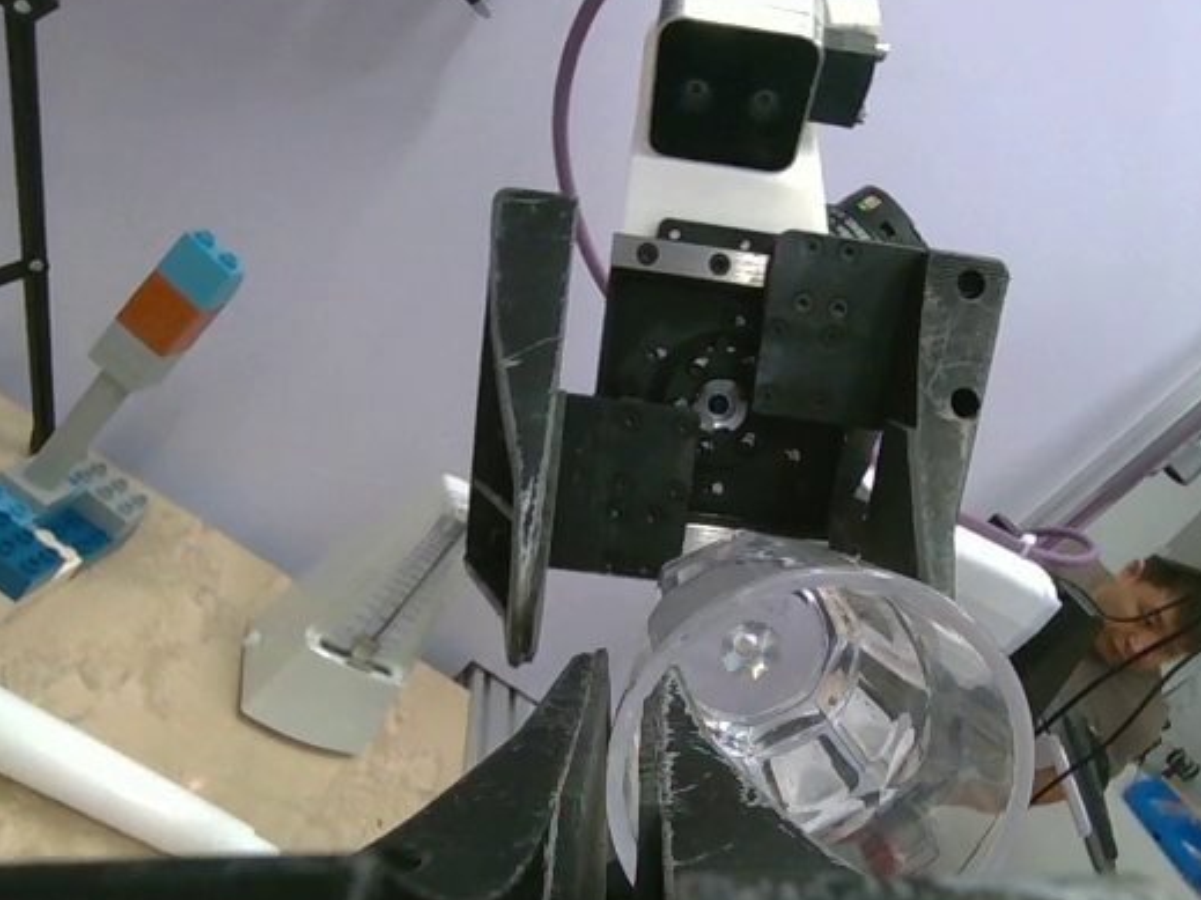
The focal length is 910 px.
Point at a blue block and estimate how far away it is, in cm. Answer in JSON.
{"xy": [207, 274], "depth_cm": 49.2}
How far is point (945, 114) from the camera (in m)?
0.677
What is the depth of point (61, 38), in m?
0.570
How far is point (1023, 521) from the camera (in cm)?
86.8
